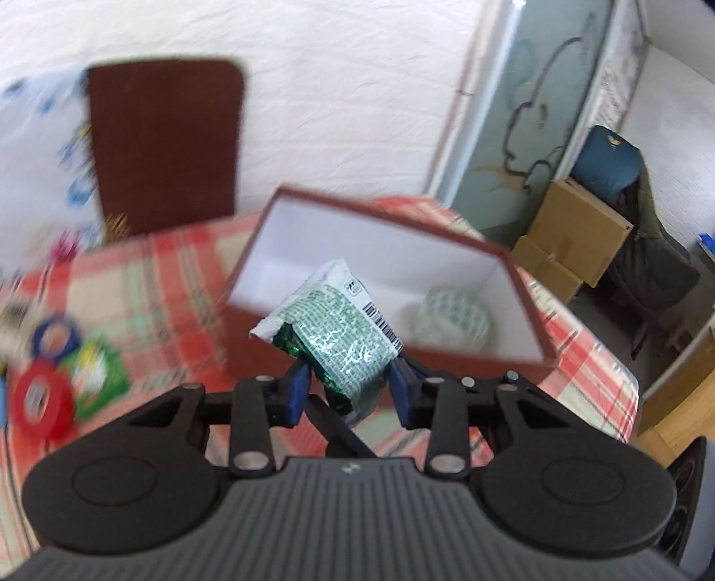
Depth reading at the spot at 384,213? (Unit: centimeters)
34.6 cm or so.
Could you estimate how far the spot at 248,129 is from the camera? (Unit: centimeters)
Its depth is about 41.3 cm.
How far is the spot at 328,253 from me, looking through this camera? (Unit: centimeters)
Approximately 38.3 cm.
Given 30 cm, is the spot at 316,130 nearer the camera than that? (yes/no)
No.
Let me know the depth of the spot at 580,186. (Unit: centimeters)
Approximately 114.0 cm.
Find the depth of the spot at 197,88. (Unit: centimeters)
I'd estimate 31.6 cm.
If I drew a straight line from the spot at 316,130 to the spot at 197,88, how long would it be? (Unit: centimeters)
Best guess: 21.1 cm.
